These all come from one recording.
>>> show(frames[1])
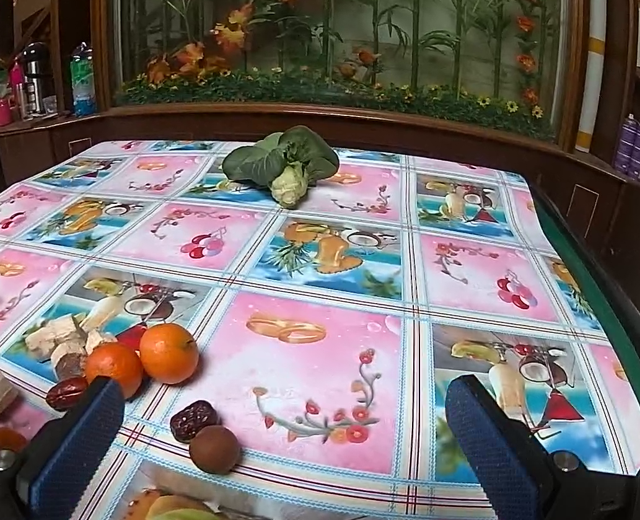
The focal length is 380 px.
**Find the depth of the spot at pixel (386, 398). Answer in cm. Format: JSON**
{"result_cm": 20.2}

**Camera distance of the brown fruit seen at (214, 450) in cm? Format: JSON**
{"result_cm": 14.5}

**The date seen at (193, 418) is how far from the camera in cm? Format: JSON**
{"result_cm": 16.3}

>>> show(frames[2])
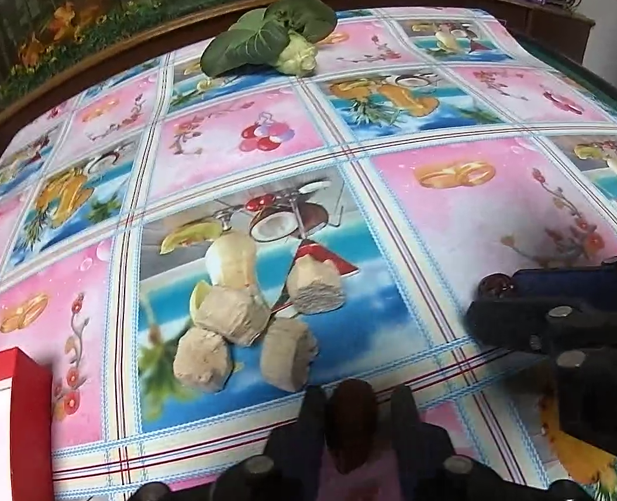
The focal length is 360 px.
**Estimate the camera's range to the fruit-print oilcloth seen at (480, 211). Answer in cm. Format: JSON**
{"result_cm": 17.2}

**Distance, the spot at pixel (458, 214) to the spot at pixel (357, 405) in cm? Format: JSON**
{"result_cm": 11.3}

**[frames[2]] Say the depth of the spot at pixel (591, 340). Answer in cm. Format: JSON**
{"result_cm": 6.7}

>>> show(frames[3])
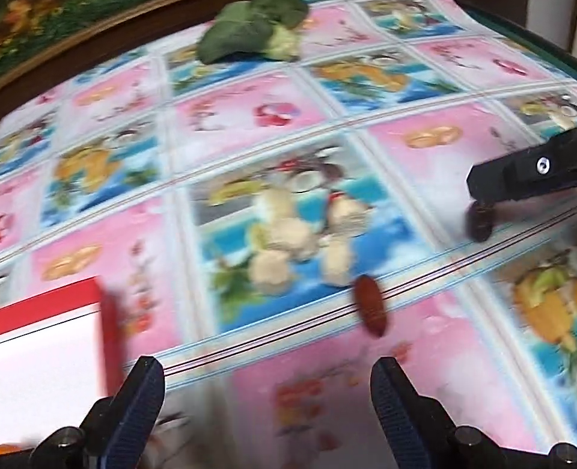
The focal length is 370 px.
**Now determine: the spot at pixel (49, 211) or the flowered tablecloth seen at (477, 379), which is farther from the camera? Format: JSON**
{"result": "spot at pixel (49, 211)"}

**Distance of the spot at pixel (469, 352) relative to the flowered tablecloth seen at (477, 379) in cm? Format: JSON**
{"result_cm": 1.4}

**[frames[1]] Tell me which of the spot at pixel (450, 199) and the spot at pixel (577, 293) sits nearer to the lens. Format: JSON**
{"result": "spot at pixel (577, 293)"}

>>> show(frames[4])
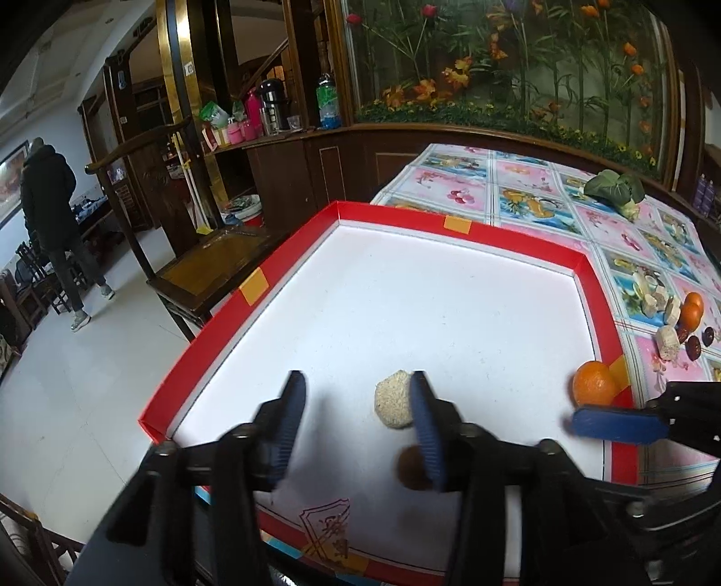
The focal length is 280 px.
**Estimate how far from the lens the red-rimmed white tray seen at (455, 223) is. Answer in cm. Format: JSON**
{"result_cm": 23.3}

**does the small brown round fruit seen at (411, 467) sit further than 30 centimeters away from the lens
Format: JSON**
{"result": false}

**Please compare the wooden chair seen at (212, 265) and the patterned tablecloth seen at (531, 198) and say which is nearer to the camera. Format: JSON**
{"result": "patterned tablecloth"}

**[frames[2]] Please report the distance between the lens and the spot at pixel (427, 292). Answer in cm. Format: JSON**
{"result_cm": 14.4}

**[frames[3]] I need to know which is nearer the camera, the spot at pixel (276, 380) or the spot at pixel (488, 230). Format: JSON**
{"result": "spot at pixel (276, 380)"}

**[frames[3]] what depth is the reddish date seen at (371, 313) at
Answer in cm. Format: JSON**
{"result_cm": 17.5}

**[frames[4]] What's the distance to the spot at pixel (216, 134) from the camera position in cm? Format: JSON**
{"result_cm": 133.8}

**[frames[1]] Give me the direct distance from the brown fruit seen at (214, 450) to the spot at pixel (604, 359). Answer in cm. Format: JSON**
{"result_cm": 28.1}

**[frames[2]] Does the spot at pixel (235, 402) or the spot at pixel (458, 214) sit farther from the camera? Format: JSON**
{"result": "spot at pixel (458, 214)"}

